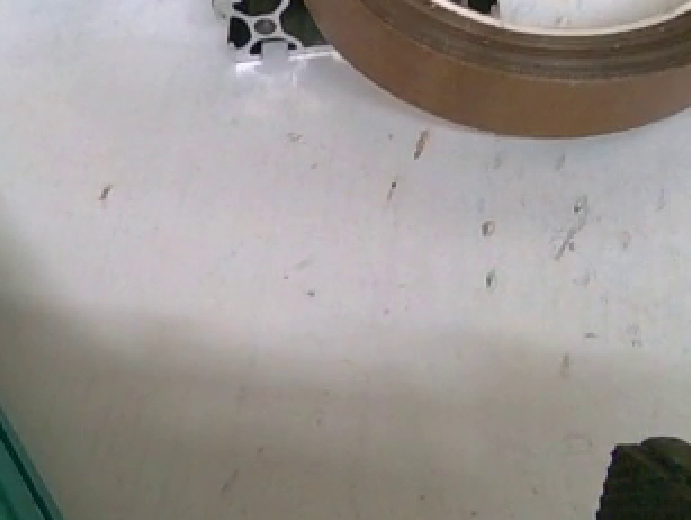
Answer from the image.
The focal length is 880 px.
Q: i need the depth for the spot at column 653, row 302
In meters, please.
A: around 0.157 m
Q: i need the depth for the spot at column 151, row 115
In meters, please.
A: around 0.200 m
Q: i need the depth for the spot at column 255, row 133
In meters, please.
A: around 0.192 m
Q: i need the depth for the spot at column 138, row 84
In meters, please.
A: around 0.206 m
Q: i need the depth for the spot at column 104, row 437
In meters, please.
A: around 0.161 m
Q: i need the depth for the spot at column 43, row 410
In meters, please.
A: around 0.166 m
